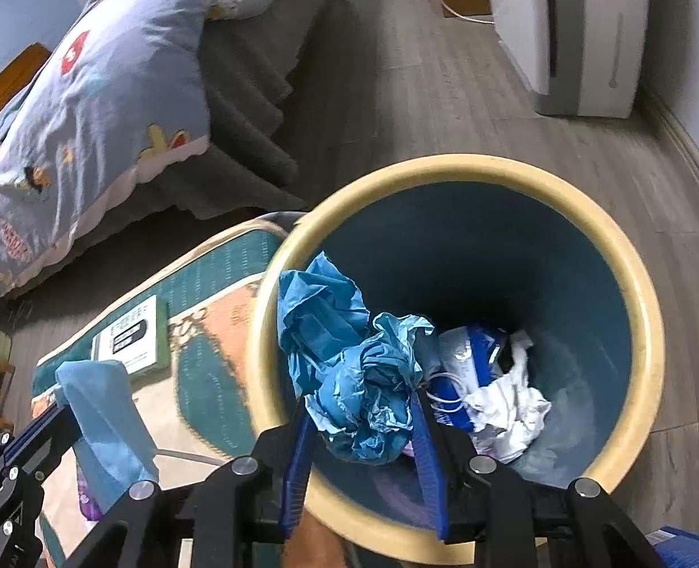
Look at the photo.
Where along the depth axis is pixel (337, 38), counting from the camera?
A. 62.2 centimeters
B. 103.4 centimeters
B
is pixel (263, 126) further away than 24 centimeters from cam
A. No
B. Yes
B
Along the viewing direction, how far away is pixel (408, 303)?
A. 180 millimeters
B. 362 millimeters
B
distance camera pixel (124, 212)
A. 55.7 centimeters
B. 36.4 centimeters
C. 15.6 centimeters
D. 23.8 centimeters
A
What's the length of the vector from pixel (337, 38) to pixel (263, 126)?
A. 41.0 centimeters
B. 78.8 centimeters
B
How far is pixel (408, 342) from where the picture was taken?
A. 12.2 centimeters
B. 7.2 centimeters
A
